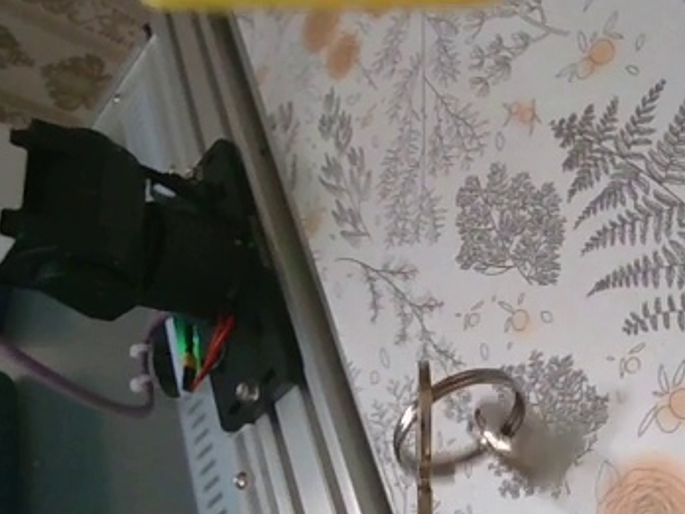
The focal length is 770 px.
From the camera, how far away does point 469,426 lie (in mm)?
335

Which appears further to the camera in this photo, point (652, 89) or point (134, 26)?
point (134, 26)

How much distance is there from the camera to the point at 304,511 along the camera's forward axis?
0.41 metres

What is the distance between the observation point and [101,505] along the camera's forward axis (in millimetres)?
568

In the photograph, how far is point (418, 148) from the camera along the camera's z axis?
403mm

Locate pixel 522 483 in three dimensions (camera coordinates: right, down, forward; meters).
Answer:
(0.074, 0.093, 0.307)

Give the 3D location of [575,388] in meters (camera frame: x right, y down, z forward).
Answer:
(0.093, 0.053, 0.299)

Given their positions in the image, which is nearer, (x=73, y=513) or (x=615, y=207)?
(x=615, y=207)

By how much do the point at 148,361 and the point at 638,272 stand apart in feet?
1.20

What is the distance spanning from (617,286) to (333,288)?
0.17 m

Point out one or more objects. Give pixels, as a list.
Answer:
- key [424, 459]

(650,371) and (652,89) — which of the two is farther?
(652,89)

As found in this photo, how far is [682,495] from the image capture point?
257 millimetres

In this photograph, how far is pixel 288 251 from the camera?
469mm

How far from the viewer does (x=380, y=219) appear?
41.2cm

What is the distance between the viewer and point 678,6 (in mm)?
304

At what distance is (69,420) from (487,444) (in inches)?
16.83

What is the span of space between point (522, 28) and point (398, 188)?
10.2cm
